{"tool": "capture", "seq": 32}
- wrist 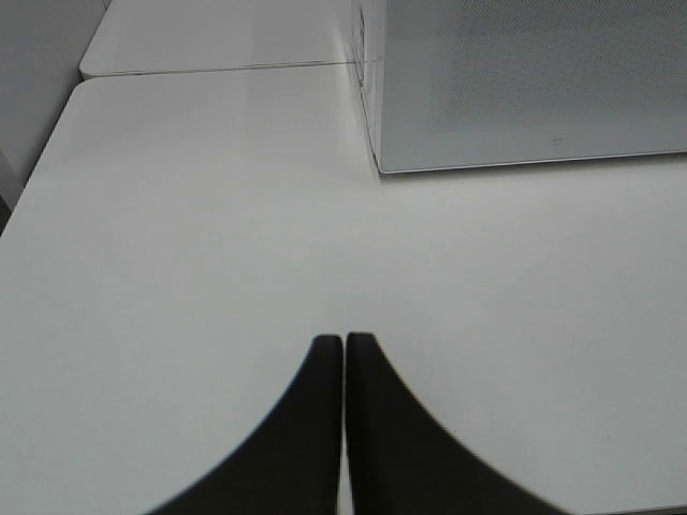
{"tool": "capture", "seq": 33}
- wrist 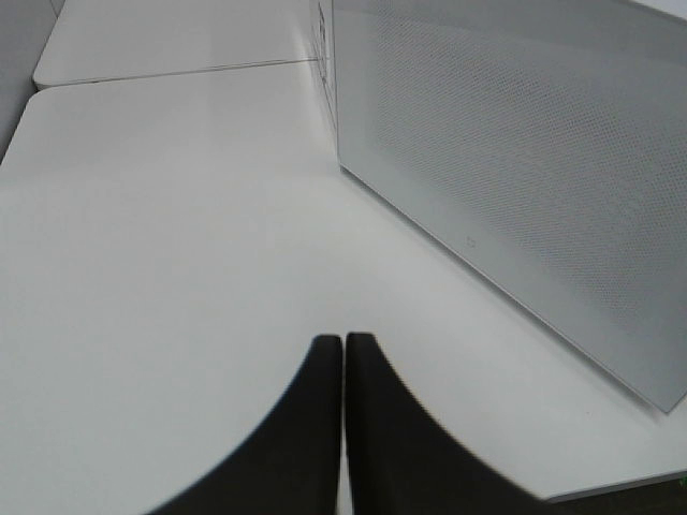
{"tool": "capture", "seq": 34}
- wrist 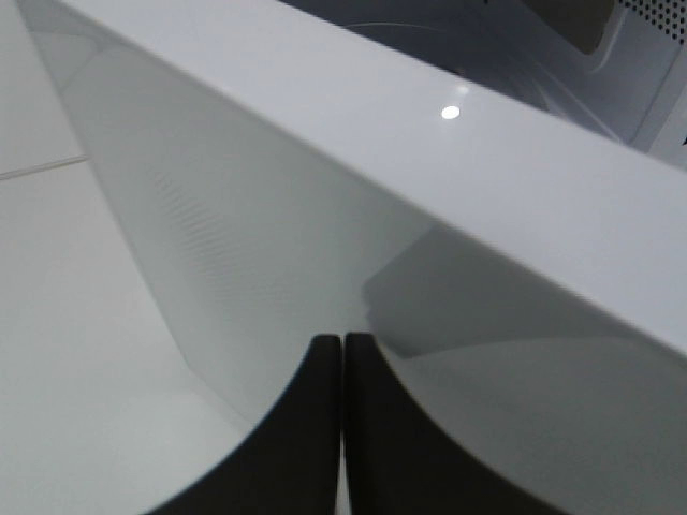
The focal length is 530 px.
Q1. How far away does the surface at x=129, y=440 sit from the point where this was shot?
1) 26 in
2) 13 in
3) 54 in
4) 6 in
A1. 2) 13 in

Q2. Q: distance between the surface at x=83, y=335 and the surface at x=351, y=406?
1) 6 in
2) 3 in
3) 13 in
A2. 3) 13 in

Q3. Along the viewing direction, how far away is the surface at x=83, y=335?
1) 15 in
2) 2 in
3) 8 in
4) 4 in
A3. 1) 15 in

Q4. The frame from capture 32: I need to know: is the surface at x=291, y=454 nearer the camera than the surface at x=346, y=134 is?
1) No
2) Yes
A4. 2) Yes

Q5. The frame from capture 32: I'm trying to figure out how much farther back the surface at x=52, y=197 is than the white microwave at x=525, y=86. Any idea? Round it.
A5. 3 in

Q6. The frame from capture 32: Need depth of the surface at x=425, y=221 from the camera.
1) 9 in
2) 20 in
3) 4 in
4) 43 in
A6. 2) 20 in

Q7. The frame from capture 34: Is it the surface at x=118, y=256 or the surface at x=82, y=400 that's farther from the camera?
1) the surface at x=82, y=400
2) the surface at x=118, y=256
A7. 2) the surface at x=118, y=256

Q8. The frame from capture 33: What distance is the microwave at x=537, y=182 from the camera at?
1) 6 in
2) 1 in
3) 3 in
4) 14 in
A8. 4) 14 in

